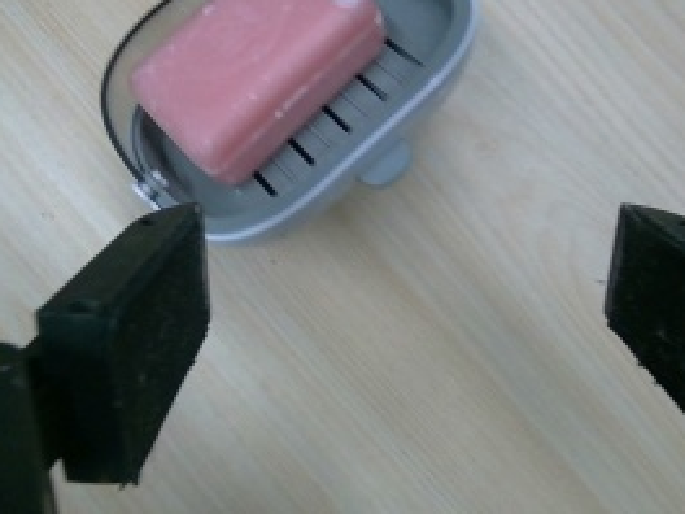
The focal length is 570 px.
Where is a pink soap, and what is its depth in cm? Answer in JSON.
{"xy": [258, 58], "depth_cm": 17.6}
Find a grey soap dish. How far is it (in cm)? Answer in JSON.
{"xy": [400, 97], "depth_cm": 18.3}
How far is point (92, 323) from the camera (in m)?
0.064
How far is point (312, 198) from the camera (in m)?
0.178
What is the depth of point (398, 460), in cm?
22.8
